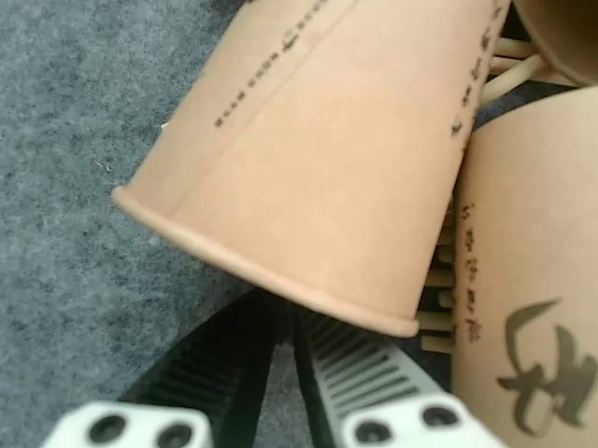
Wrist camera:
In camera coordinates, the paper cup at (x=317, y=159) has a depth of 0.071 m.
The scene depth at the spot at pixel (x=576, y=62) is 0.123 m.
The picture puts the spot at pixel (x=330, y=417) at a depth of 0.073 m.
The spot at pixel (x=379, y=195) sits 0.074 m from the camera.
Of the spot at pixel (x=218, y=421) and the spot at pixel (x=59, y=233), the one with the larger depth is the spot at pixel (x=59, y=233).
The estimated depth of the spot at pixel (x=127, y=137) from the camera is 0.150 m.
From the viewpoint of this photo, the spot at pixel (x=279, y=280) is 0.069 m away.
